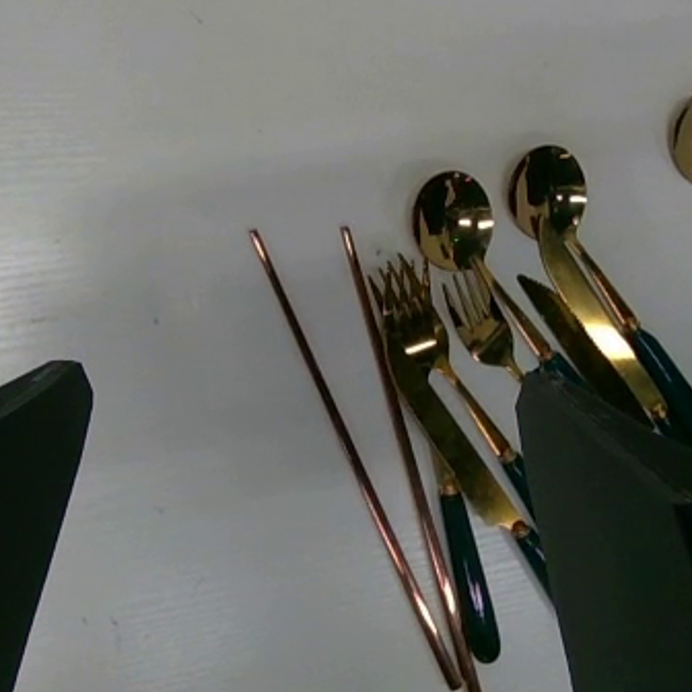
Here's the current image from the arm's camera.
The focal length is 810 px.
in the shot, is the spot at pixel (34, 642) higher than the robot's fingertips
No.
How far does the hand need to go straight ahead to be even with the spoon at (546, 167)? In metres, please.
0.194 metres ahead.
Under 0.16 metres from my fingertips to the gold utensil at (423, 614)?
No.
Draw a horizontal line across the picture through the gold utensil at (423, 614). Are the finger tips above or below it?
The finger tips appear above the gold utensil at (423, 614) in the picture.
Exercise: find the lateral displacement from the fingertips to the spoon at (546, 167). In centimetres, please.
10.2 centimetres right or so.
